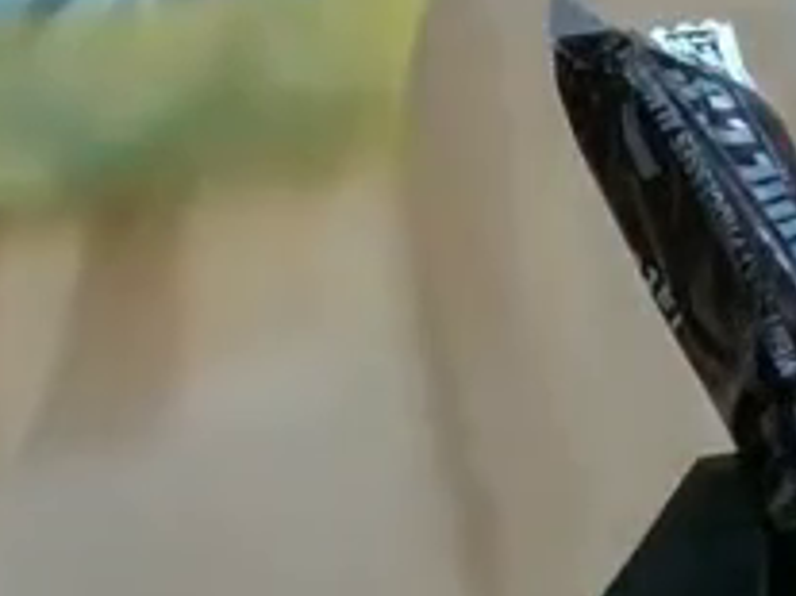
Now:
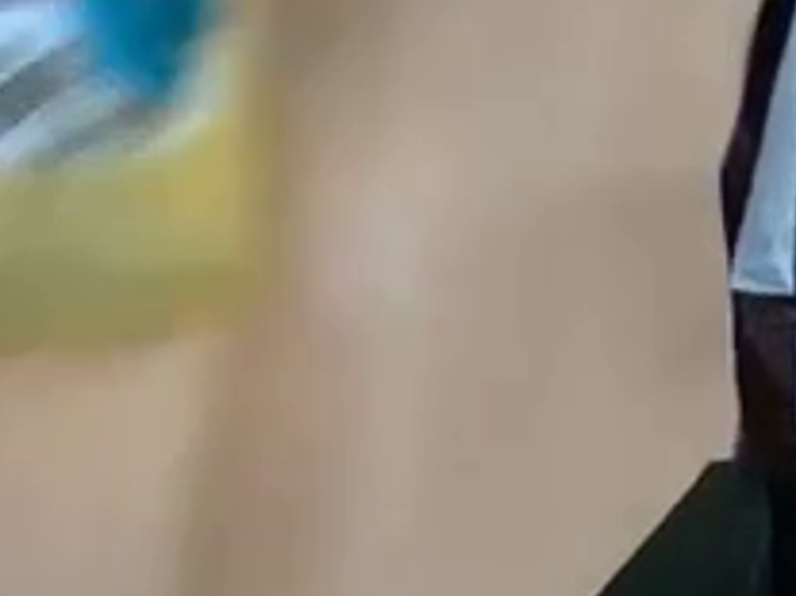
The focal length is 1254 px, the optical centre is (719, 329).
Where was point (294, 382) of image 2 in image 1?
[463, 190]
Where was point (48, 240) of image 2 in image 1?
[267, 68]
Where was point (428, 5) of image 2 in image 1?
out of view
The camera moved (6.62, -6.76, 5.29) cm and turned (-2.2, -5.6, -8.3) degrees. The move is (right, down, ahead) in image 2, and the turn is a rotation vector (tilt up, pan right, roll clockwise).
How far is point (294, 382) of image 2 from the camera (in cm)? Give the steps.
Match in image 1: (463, 190)
Lens distortion: small
Without the rotation = (463, 190) rotated by (2.2, 5.6, 8.3) degrees = (613, 117)
Parallax in x = 613 - 294 = 319 px
Pixels from centre = 613 - 719 = -106 px
Depth = (focal length · move right - pixels from centre · move ahead) / parallax = (1254 · 6.62 - (-106) · 5.29) / 319 = (8301.48 - (-560.74)) / 319 = 8862.22 / 319 = 27.8 cm
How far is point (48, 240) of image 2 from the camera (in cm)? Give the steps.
Match in image 1: (267, 68)
Lens distortion: small
Without the rotation = (267, 68) rotated by (2.2, 5.6, 8.3) degrees = (442, -27)
Parallax in x = 442 - 48 = 394 px
Pixels from centre = 442 - 719 = -277 px
Depth = (focal length · move right - pixels from centre · move ahead) / parallax = (1254 · 6.62 - (-277) · 5.29) / 394 = (8301.48 - (-1465.33)) / 394 = 9766.81 / 394 = 24.8 cm
